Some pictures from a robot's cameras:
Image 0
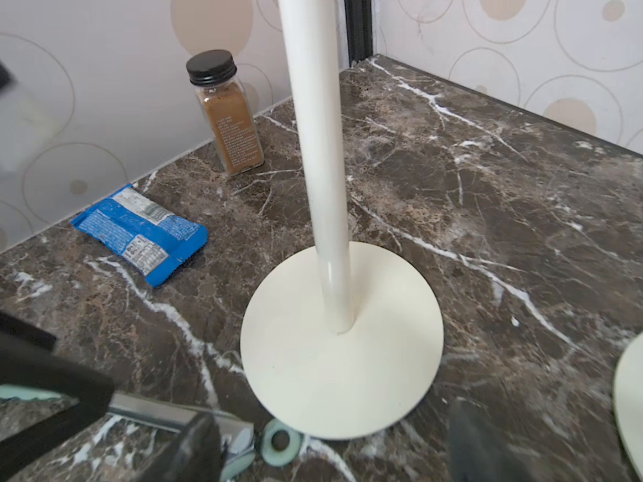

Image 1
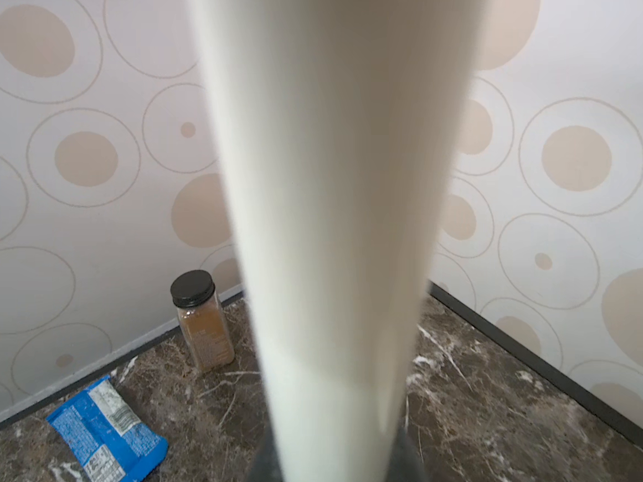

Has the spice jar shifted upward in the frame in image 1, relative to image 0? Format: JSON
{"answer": "no"}
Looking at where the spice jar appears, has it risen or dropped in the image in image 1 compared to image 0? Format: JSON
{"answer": "dropped"}
